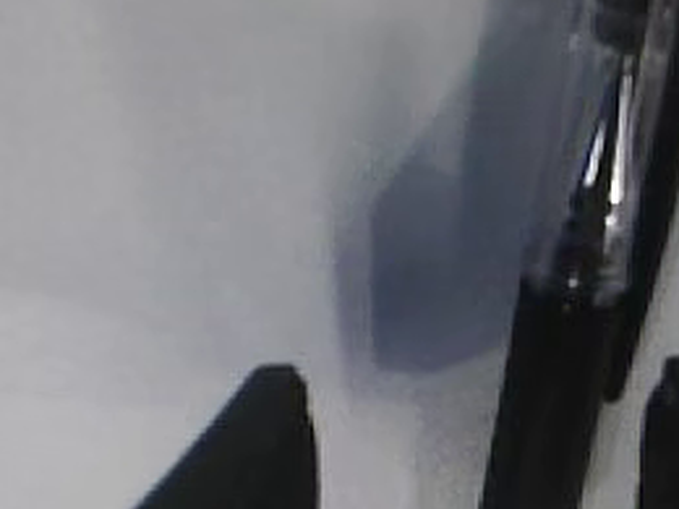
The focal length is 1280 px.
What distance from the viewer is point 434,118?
123mm

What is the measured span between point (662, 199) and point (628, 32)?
0.058 ft

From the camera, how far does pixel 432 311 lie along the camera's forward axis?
134 mm

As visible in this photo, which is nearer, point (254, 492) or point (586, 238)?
point (254, 492)

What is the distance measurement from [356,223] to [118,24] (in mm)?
30

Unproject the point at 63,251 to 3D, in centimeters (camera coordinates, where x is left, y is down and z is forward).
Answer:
(2.8, -0.1, 13.7)

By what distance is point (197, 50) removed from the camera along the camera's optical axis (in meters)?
0.124

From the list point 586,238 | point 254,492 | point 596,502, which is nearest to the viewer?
point 254,492

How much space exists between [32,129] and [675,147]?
63 mm

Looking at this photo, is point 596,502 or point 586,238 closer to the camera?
point 586,238

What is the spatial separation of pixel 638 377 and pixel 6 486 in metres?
0.072

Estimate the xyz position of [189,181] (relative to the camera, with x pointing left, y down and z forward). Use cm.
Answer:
(1.5, -0.7, 13.0)

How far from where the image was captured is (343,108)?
124 millimetres

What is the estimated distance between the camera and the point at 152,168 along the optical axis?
130 mm

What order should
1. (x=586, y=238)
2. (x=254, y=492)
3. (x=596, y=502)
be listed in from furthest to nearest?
(x=596, y=502) → (x=586, y=238) → (x=254, y=492)

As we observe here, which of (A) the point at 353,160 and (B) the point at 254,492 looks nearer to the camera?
(B) the point at 254,492

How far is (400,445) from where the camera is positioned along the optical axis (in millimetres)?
142

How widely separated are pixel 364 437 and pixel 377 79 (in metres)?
0.042

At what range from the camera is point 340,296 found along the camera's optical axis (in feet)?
0.441

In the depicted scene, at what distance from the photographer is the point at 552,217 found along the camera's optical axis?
0.121 meters

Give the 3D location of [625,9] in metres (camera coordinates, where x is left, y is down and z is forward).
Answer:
(-0.025, -0.021, 0.108)

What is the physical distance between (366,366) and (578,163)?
3.5cm

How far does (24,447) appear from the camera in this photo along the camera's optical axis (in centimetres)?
14.9
